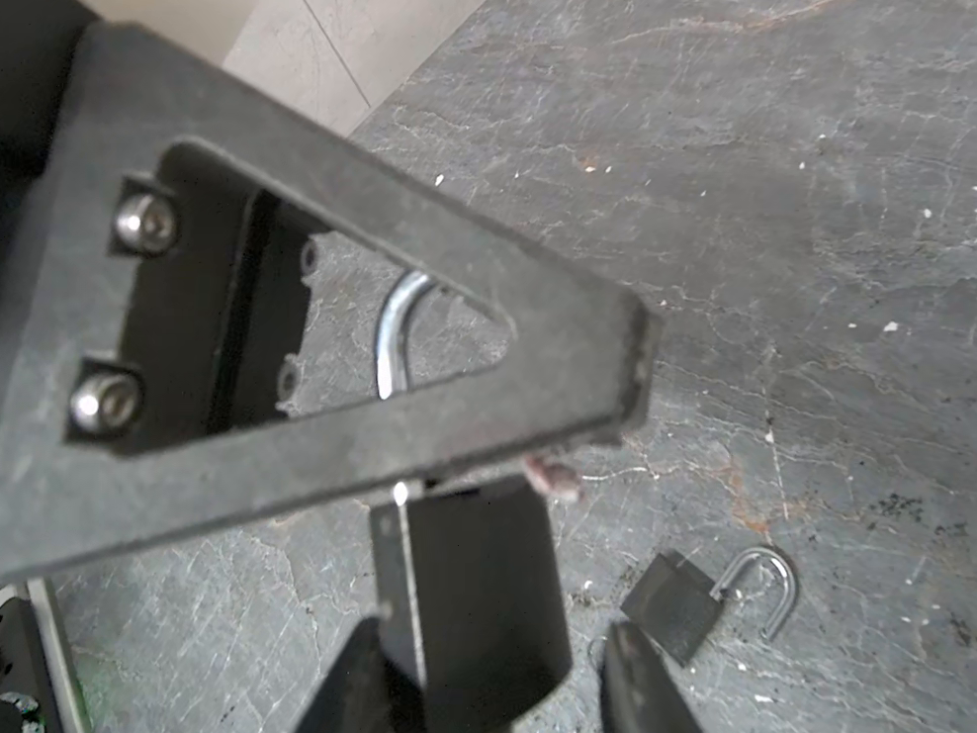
In pixel coordinates, is x of the padlock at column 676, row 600 minus x of the black lock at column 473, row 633 positive or negative?
positive
To line the padlock up horizontally with the black lock in the image, which way should it slide, right or left?
left
Sorting items by how far they are from the camera, closest first, does the padlock come after the black lock?
yes
